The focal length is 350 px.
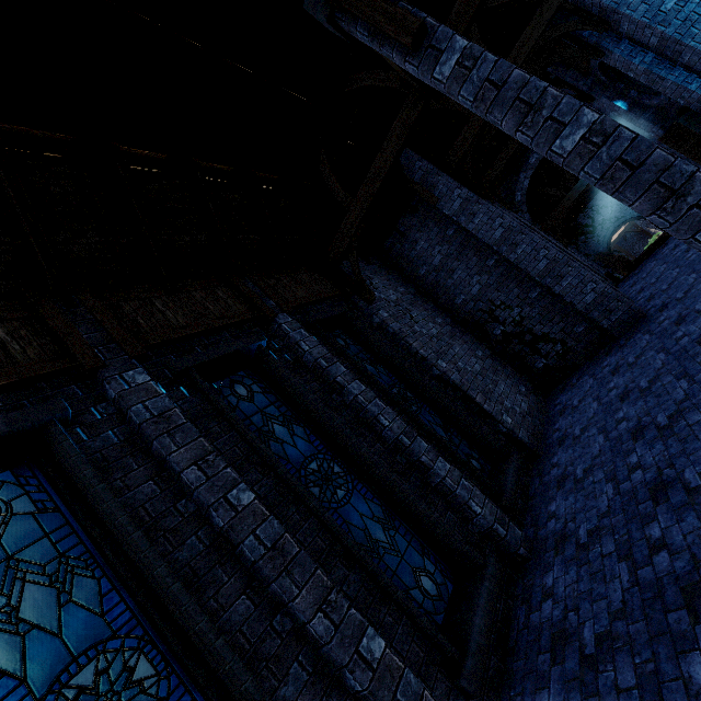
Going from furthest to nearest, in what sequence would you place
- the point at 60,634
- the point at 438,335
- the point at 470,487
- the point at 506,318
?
the point at 506,318 → the point at 438,335 → the point at 470,487 → the point at 60,634

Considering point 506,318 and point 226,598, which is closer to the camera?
point 226,598

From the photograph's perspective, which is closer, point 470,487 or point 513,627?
point 513,627

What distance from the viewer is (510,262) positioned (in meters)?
10.3

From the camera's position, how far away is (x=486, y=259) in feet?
34.8

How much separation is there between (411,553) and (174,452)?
3.46 metres

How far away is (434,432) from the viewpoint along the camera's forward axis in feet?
21.9

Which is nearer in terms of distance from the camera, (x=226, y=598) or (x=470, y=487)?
(x=226, y=598)

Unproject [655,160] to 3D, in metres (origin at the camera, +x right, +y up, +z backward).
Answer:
(2.93, 1.83, -3.37)

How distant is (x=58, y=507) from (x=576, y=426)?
863 centimetres

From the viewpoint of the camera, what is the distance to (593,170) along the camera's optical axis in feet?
11.9

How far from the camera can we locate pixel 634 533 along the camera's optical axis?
13.3ft

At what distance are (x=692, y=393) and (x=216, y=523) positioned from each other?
6.63 metres

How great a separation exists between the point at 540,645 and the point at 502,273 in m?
8.96

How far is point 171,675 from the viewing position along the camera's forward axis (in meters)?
2.97

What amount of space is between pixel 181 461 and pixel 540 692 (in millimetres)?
4383

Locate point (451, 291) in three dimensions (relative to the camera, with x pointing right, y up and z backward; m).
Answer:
(3.30, 1.91, -11.41)

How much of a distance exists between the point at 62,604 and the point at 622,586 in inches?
210

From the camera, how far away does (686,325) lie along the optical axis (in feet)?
22.2

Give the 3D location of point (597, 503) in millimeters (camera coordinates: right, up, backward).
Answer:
(3529, -2183, -5008)

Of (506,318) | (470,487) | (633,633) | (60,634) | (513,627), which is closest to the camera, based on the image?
(60,634)

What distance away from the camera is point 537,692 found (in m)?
3.57

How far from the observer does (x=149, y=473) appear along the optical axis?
150 inches
